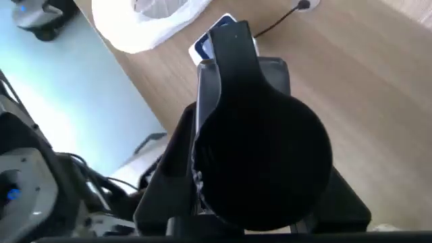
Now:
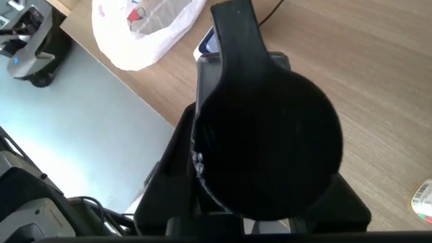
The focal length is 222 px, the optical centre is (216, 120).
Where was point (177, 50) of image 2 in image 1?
[176, 41]
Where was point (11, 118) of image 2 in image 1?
[9, 66]
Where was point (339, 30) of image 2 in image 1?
[336, 56]
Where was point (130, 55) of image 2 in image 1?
[126, 38]
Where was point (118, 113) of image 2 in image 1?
[116, 83]
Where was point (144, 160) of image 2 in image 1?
[134, 135]
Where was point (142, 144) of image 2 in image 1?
[134, 118]
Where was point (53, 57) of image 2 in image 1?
[61, 12]
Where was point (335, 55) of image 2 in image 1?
[326, 81]
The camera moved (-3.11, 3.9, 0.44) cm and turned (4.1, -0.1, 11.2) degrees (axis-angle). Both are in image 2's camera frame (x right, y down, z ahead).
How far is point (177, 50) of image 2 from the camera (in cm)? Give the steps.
Match in image 1: (176, 41)
Lens distortion: small
Without the rotation = (176, 41) rotated by (-4.1, 0.1, -11.2) degrees = (164, 67)
Shift in y = 67 - 50 = 17 px
Pixels from centre = 67 - 120 = -53 px
Depth = (focal length × move down - pixels from centre × move ahead) / shift = (222 × 3.9 - (-53) × 0.44) / 17 = (865.8 - (-23.32)) / 17 = 889.12 / 17 = 52.3 cm
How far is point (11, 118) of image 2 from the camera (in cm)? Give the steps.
Match in image 1: (9, 66)
Lens distortion: small
Without the rotation = (9, 66) rotated by (-4.1, 0.1, -11.2) degrees = (6, 123)
Shift in x = 6 - 11 = -5 px, too small to triangulate
Depth ≈ 179.4 cm
